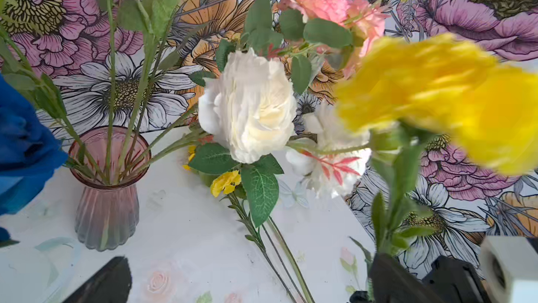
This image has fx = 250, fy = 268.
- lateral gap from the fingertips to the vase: 0.213 m left
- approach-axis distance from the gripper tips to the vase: 0.219 m
